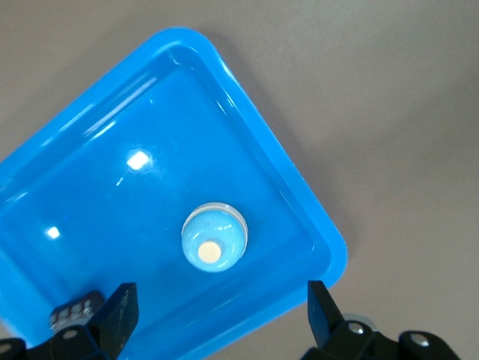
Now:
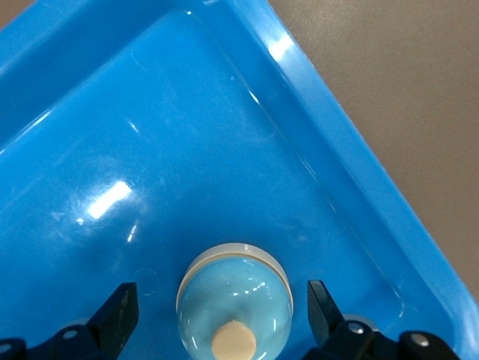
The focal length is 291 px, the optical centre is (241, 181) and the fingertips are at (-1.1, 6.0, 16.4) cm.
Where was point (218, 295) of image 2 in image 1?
[203, 228]
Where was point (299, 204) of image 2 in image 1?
[255, 181]
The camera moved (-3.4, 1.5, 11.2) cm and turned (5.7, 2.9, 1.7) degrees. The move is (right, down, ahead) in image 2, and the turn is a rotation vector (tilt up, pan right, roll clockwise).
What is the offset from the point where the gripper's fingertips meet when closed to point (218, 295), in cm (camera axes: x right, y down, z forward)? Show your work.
In image 1: (203, 228)
Lens distortion: small
Without the rotation = (203, 228) rotated by (-5.7, -2.9, -1.7) degrees = (189, 260)
Parallax in y = 260 - 295 = -35 px
Pixels from centre = 260 - 181 = 79 px
Depth = (focal length × move down - pixels from centre × move ahead) / parallax = (291 × 1.5 - 79 × 11.2) / (-35) = (436.5 - 884.8) / (-35) = -448.3 / (-35) = 12.8 cm
Right of the camera = (x - centre x) × depth / focal length = (218 - 241) × 12.8 / 291 = -1.0 cm
Down from the camera = (y - centre y) × depth / focal length = (295 - 181) × 12.8 / 291 = 5.0 cm
From the fingertips = (right, down, depth) - fingertips = (-1.0, 5.0, 12.8) - (-1.1, 6.0, 16.4) = (0.1, -1.0, -3.6) cm
Is that point where the fingertips would close? maybe
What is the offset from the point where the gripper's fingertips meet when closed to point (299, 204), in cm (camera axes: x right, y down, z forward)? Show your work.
In image 1: (255, 181)
Lens distortion: small
Without the rotation = (255, 181) rotated by (-5.7, -2.9, -1.7) degrees = (241, 210)
Parallax in x = 241 - 299 = -58 px
Pixels from centre = 241 - 241 = 0 px
Depth = (focal length × move right - pixels from centre × move ahead) / parallax = (291 × (-3.4) - 0 × 11.2) / (-58) = (-989.4 - 0) / (-58) = -989.4 / (-58) = 17.1 cm
Right of the camera = (x - centre x) × depth / focal length = (299 - 241) × 17.1 / 291 = 3.4 cm
Down from the camera = (y - centre y) × depth / focal length = (204 - 181) × 17.1 / 291 = 1.4 cm
From the fingertips = (right, down, depth) - fingertips = (3.4, 1.4, 17.1) - (-1.1, 6.0, 16.4) = (4.5, -4.6, 0.7) cm
Is that point where the fingertips would close? no
